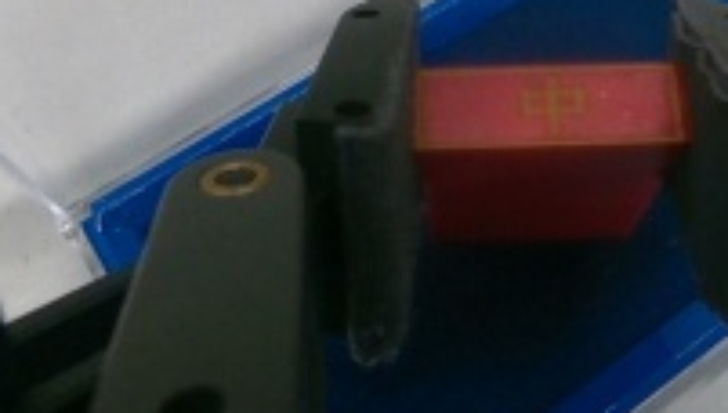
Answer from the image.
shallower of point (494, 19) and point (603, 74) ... Point (603, 74).
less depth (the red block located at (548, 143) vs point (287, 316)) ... Point (287, 316).
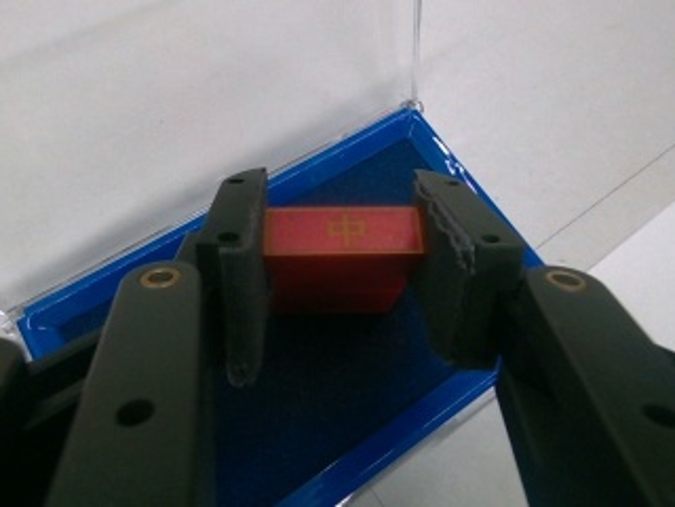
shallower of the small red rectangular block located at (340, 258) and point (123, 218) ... The small red rectangular block located at (340, 258).
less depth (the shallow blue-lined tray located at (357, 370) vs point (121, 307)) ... Point (121, 307).
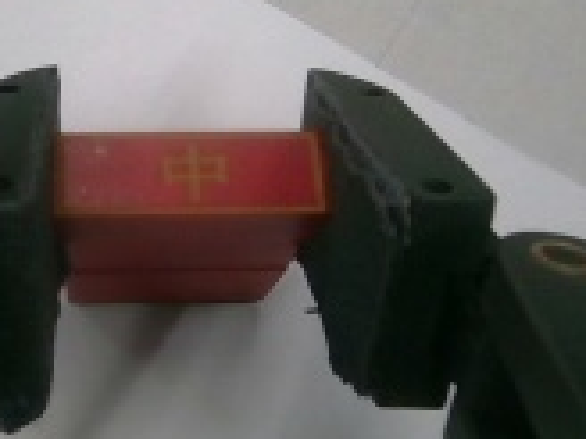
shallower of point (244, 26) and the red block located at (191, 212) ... The red block located at (191, 212).
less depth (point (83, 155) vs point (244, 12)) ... Point (83, 155).
